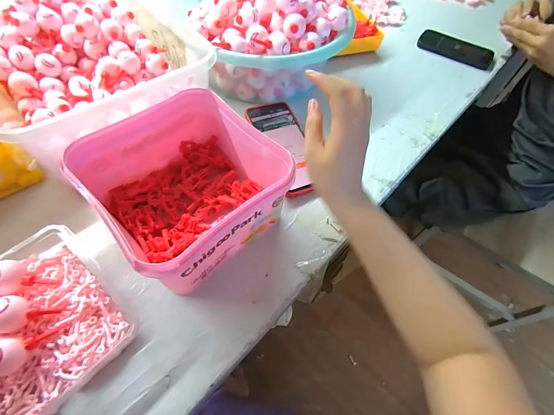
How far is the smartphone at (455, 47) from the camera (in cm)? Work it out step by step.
Edges: (419, 37), (493, 63)
Real size across the line of sight: about 17.9 cm
Apparent size = sqrt((493 - 419)^2 + (63 - 37)^2) = 78 px
Focal length: about 290 px
Distance = focal length * real size / apparent size = 290 * 17.9 / 78 = 66.6 cm
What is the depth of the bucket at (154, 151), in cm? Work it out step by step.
Edges: (133, 269), (282, 147)
Real size across the line of sight: about 23.9 cm
Apparent size = sqrt((282 - 133)^2 + (269 - 147)^2) = 193 px
Distance = focal length * real size / apparent size = 290 * 23.9 / 193 = 35.9 cm
